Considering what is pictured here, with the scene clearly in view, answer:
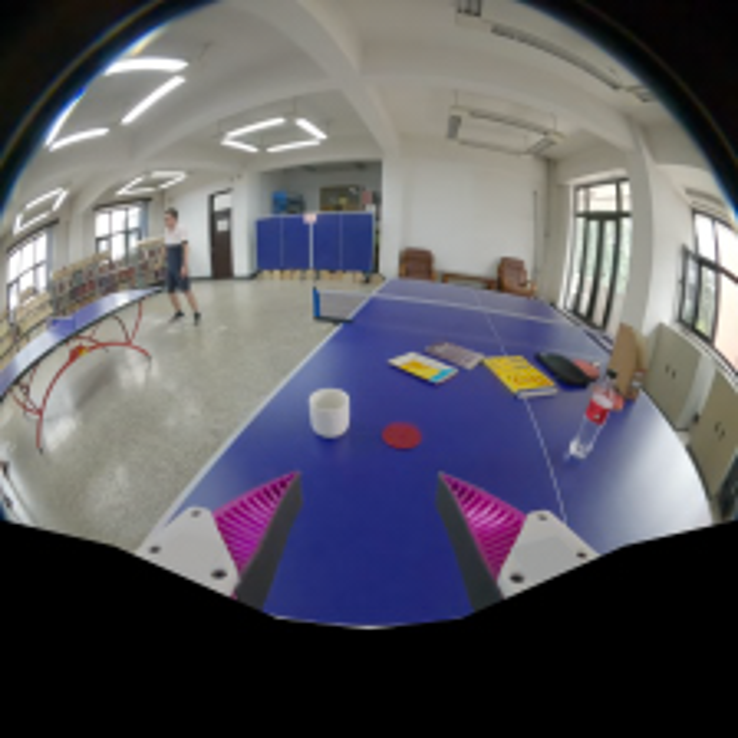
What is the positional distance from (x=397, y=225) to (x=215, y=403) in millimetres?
5151

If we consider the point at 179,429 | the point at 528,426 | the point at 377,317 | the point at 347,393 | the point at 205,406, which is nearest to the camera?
the point at 528,426

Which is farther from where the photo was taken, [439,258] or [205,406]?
[439,258]

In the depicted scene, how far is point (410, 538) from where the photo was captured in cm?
42.0

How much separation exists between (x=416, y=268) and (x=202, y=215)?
640.6cm

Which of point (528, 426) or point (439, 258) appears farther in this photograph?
point (439, 258)

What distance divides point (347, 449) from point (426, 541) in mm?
278

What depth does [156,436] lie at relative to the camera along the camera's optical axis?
61.71 inches

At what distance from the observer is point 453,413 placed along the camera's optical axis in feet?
2.487

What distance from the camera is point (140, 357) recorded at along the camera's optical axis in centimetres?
266.5

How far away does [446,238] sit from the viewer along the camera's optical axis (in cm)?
574.1

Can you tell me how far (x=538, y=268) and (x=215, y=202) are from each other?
340.81 inches

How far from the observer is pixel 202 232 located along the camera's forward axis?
6.740 metres

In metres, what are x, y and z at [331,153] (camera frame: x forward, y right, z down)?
(5.190, -0.878, -4.922)

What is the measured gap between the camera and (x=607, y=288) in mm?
3406

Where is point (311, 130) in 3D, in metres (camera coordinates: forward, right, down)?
(3.563, -0.997, -4.081)

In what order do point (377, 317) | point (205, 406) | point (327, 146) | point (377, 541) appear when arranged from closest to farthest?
point (377, 541) < point (377, 317) < point (205, 406) < point (327, 146)

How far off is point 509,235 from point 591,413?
6265mm

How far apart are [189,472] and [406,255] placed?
5.521 m

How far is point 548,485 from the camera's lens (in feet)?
1.642

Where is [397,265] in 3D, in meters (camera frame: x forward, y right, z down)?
(5.951, 0.595, -2.224)

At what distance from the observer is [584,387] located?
2.955ft

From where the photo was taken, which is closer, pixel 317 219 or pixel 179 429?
pixel 179 429
